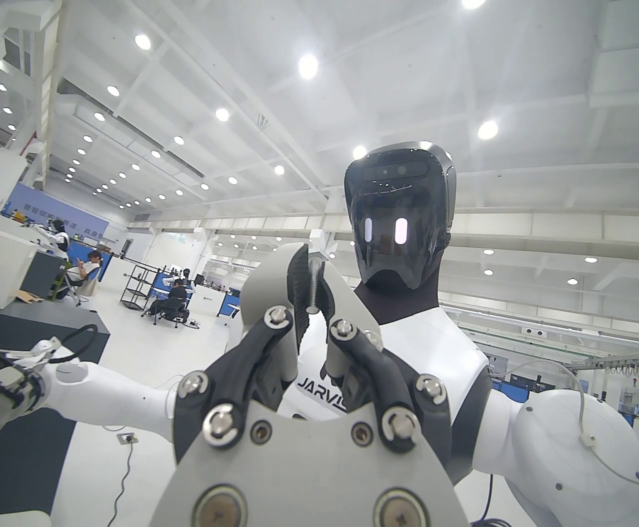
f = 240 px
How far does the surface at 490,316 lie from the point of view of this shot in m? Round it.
I'd say 5.2m.
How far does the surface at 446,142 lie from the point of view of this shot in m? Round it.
I'd say 3.4m.
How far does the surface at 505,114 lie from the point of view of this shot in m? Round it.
I'd say 2.8m.
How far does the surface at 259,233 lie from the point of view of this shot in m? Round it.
I'd say 7.3m.
